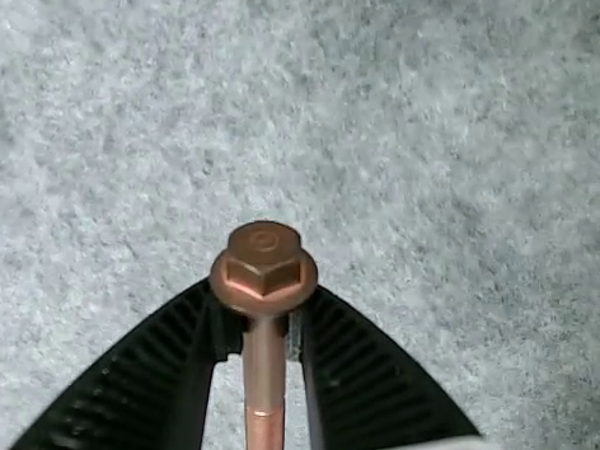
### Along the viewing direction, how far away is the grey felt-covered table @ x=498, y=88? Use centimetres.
19.0cm or so.

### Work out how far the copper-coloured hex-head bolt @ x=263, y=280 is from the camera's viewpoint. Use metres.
It's roughly 0.111m from the lens.

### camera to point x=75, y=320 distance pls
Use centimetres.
Estimated at 23.4cm.

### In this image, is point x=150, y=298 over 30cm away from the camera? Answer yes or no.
no

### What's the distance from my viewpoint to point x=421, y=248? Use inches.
Maybe 8.3in.

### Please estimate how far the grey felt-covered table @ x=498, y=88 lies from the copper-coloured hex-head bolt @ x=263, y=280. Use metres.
It comes to 0.120m.

